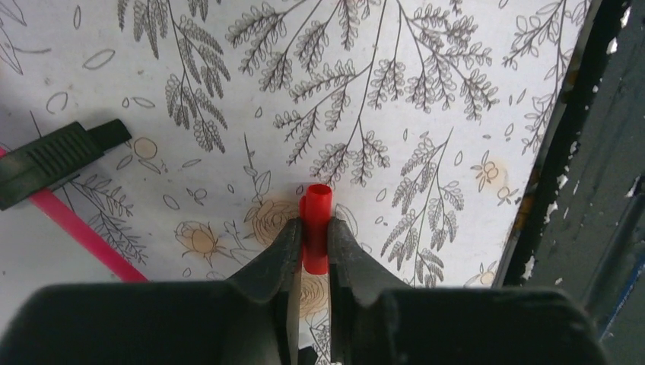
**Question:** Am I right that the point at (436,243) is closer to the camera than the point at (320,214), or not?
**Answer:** No.

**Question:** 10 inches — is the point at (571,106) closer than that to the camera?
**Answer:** Yes.

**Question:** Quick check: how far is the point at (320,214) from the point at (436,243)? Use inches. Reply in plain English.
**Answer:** A string stretched from the point at (320,214) to the point at (436,243) would measure 2.6 inches.

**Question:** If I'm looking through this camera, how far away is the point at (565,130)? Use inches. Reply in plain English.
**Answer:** From the lens, the point at (565,130) is about 5.5 inches away.

